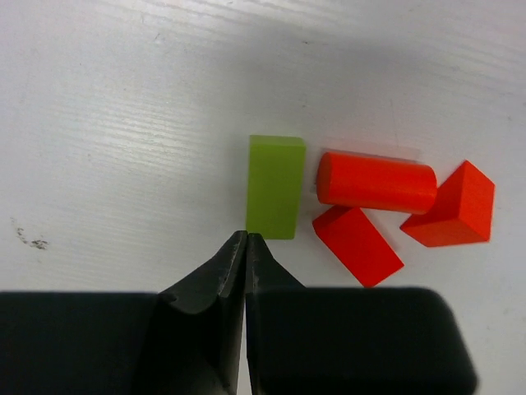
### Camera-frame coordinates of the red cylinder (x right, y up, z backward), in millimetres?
(40, 10, -140)

